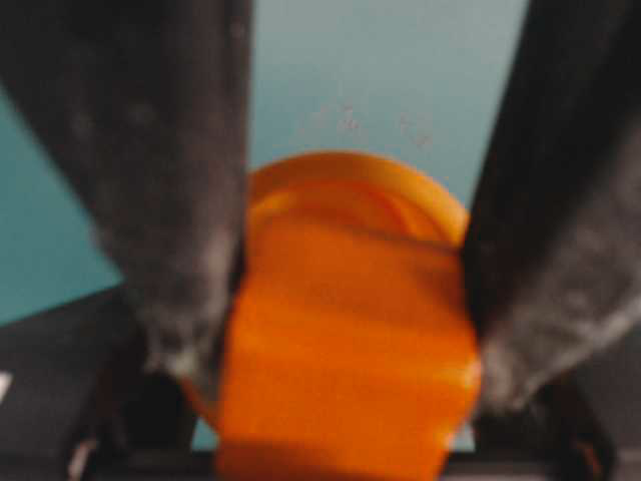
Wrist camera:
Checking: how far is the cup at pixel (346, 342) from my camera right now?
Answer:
Roughly 54 mm
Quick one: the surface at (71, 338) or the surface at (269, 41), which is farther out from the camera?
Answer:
The surface at (269, 41)
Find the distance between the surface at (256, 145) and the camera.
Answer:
Roughly 259 mm
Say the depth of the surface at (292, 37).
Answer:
Roughly 262 mm
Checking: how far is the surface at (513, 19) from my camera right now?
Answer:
Roughly 265 mm
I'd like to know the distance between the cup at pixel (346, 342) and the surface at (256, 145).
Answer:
Roughly 212 mm
